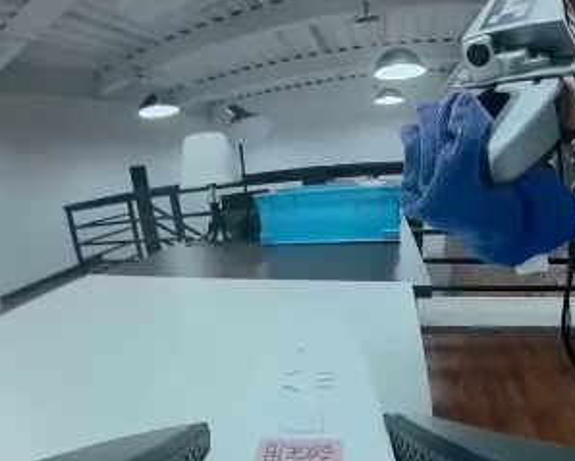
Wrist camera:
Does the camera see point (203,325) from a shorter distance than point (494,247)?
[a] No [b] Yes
a
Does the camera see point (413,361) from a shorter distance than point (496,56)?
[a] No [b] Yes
a
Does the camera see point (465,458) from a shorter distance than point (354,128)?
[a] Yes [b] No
a
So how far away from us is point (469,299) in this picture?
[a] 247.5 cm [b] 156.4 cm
b
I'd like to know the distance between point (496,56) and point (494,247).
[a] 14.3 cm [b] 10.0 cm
a
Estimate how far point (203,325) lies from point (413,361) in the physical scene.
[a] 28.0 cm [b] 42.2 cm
a
